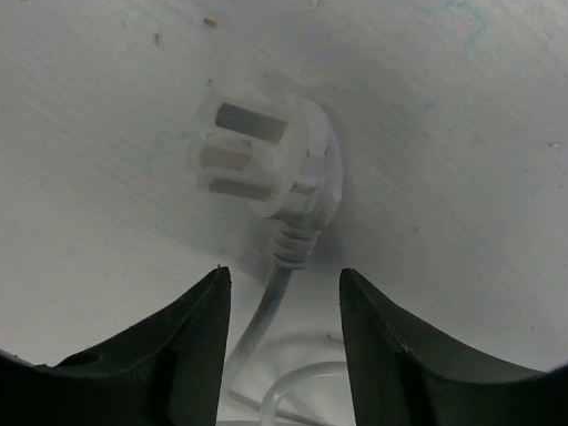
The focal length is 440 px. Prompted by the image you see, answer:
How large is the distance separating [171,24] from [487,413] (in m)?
0.12

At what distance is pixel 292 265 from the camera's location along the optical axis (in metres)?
0.15

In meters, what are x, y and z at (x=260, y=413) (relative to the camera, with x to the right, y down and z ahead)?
(-0.012, 0.100, 0.214)

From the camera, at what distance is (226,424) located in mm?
223

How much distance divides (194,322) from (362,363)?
0.150 ft

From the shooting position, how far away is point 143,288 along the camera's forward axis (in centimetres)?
17.7

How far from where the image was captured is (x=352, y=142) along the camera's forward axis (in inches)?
5.24

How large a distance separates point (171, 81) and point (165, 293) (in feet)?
0.28

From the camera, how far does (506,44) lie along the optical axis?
0.11m

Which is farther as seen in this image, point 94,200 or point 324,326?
point 324,326

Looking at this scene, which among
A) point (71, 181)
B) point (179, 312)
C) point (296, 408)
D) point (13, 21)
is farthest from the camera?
point (296, 408)

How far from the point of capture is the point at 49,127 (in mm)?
142

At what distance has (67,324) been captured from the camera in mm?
195

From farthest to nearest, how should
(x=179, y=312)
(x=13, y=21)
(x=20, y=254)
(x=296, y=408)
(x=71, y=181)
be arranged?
(x=296, y=408) > (x=20, y=254) > (x=71, y=181) > (x=13, y=21) > (x=179, y=312)

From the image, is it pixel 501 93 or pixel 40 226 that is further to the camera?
pixel 40 226

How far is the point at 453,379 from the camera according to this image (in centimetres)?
6.0

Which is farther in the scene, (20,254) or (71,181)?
(20,254)

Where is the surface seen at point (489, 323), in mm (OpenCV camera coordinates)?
(80, 43, 166)

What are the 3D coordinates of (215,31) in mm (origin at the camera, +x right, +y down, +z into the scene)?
(-19, -49, 120)

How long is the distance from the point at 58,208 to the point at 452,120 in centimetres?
13.7

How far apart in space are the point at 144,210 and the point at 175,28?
0.06 meters

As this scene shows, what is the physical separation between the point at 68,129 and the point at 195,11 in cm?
5.8

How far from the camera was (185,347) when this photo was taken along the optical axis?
8.8 cm
